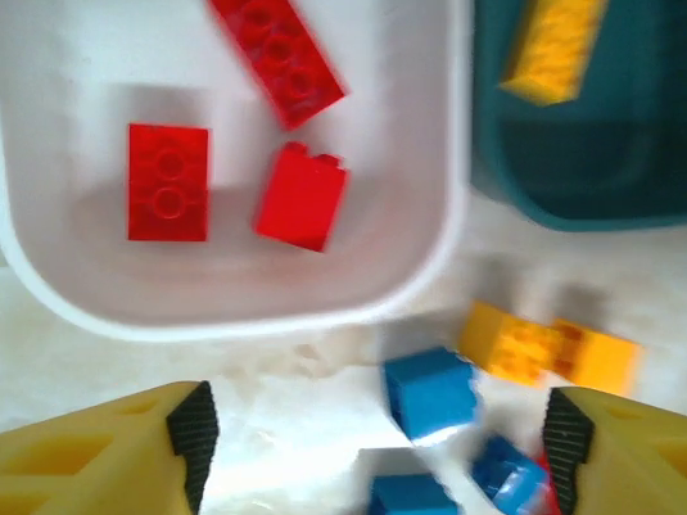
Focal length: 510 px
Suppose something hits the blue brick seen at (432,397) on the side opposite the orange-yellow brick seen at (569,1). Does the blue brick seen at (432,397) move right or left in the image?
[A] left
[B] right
B
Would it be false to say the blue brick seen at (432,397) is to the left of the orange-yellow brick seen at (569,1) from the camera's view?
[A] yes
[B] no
B
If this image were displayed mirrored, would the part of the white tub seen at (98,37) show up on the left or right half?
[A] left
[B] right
B
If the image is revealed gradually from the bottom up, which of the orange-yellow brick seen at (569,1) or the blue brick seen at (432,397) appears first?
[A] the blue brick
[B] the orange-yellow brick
A
